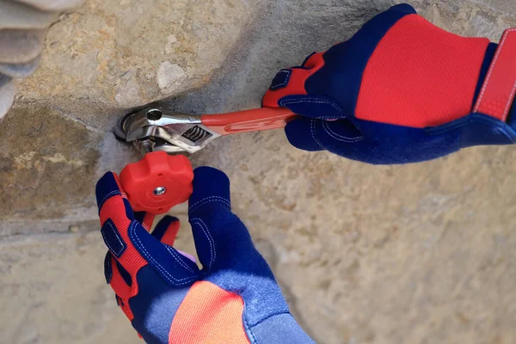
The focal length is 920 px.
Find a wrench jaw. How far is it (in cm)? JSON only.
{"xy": [164, 132], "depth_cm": 76.7}
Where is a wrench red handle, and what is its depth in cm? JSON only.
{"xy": [248, 120], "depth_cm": 76.7}
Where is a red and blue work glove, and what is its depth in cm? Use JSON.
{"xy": [181, 281], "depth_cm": 70.4}
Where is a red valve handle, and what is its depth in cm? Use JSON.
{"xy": [157, 182], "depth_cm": 74.9}
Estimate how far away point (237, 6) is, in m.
0.718
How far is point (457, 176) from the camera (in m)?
0.933
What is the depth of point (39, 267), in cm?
83.6
